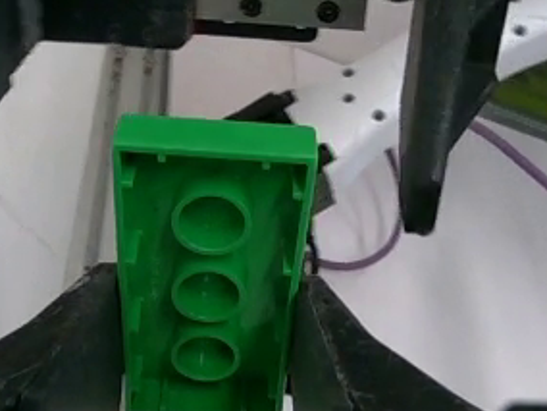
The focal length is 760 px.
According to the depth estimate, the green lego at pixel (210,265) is 12.8 centimeters from the camera.
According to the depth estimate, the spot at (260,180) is 12.4 centimeters from the camera.
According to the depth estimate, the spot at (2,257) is 50.5 centimeters from the camera.
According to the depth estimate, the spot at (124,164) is 11.9 centimeters from the camera.
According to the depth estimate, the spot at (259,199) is 12.6 centimeters from the camera.
